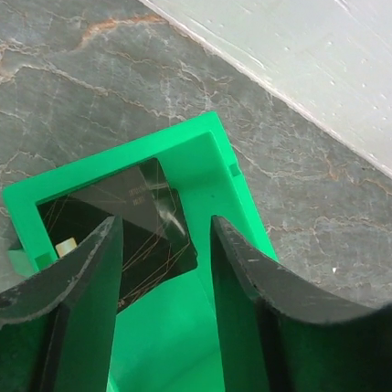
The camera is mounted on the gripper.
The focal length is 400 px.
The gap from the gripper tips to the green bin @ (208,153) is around 8 centimeters.
